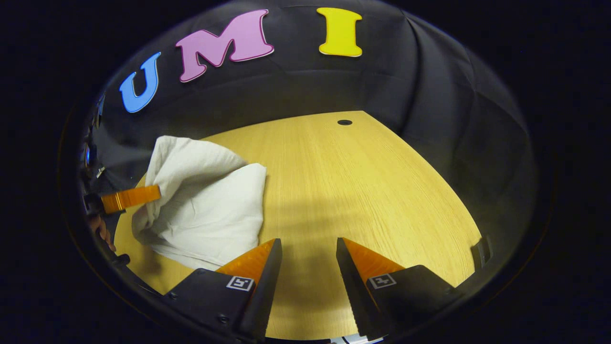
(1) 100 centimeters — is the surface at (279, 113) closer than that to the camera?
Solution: Yes
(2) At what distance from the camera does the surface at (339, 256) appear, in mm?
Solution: Around 124 millimeters
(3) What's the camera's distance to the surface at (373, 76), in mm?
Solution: Around 474 millimeters
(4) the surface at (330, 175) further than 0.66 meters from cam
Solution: No
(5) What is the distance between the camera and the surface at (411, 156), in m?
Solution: Around 0.349 meters
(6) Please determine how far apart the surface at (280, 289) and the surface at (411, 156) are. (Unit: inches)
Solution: Around 17.8 inches
